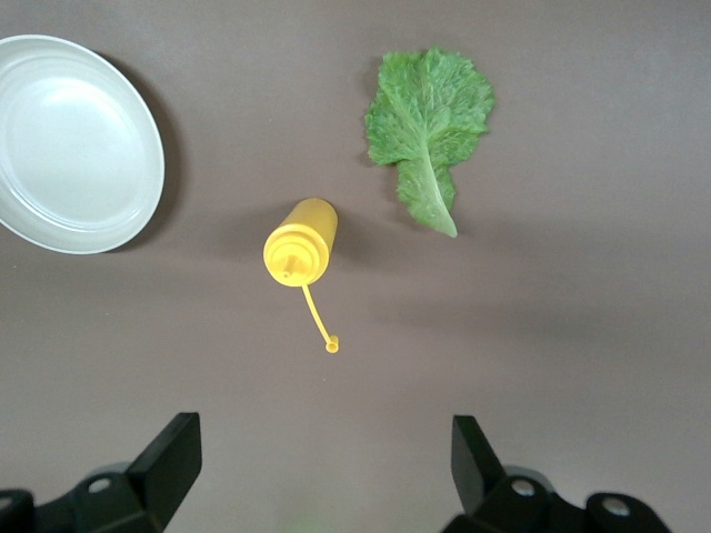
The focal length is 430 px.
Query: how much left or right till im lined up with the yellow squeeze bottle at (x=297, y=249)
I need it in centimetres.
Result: The left/right displacement of the yellow squeeze bottle at (x=297, y=249) relative to the tool tip is 3.1 cm left.
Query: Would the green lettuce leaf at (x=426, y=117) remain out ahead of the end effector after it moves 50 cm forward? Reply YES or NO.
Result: NO.
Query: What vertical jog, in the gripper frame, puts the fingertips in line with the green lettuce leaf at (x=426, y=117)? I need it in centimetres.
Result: Measured in the wrist cam image, the green lettuce leaf at (x=426, y=117)'s vertical distance from the end effector's aim line is 17.1 cm up.
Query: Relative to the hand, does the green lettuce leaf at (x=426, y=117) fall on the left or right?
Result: The lateral correction needed for the green lettuce leaf at (x=426, y=117) is to the right.
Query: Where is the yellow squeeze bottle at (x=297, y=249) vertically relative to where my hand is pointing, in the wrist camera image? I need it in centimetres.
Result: The TCP, moving up or down in the tool frame to center on the yellow squeeze bottle at (x=297, y=249), needs to go 5.7 cm up.
